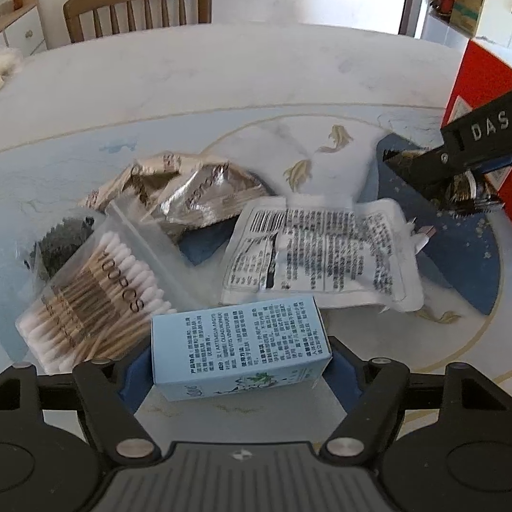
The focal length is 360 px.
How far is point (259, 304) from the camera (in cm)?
13.2
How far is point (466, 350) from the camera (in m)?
0.179
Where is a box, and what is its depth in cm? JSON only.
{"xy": [264, 344], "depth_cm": 12.3}
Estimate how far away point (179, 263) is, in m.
0.193
